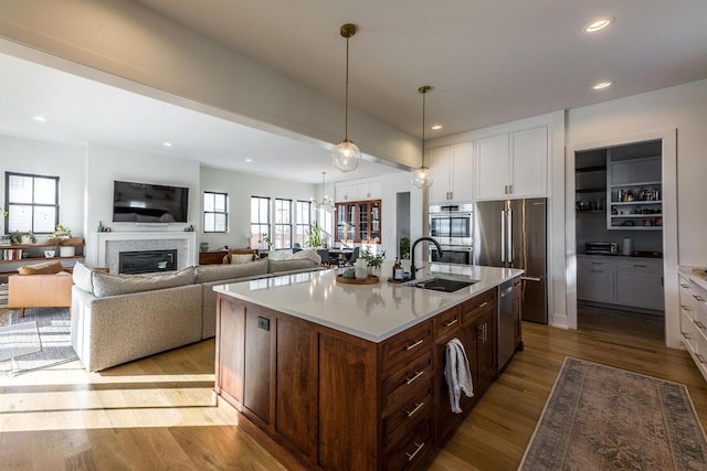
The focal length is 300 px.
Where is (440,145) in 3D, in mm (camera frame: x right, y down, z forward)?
(1497, -1563, 5227)

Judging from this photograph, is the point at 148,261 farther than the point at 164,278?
Yes

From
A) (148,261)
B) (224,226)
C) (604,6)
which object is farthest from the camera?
(224,226)

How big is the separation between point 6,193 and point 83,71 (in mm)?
6006

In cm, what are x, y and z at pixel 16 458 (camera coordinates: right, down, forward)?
(-192, 127, 172)

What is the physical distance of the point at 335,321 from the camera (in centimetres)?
142

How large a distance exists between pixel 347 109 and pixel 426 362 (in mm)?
2989

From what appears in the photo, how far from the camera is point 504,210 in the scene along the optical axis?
14.7ft

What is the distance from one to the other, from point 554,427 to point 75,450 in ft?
9.78

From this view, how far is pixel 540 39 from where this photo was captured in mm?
2537

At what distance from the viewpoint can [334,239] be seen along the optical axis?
31.7ft

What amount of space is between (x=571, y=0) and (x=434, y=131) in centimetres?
282

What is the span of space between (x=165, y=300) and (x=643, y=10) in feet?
15.6

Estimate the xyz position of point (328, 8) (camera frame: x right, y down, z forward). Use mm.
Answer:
(-179, -1638, 2180)

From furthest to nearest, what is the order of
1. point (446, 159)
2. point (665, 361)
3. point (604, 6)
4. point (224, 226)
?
point (224, 226)
point (446, 159)
point (665, 361)
point (604, 6)

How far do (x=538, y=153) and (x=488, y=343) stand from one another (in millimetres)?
3094

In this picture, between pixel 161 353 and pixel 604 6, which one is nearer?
pixel 604 6

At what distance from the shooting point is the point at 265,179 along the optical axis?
30.0 ft

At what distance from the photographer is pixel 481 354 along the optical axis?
7.52 feet

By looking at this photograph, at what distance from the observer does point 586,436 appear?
1.92 meters

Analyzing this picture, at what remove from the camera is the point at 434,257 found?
513 centimetres

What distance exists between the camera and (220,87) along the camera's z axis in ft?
8.36

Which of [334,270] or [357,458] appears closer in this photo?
[357,458]
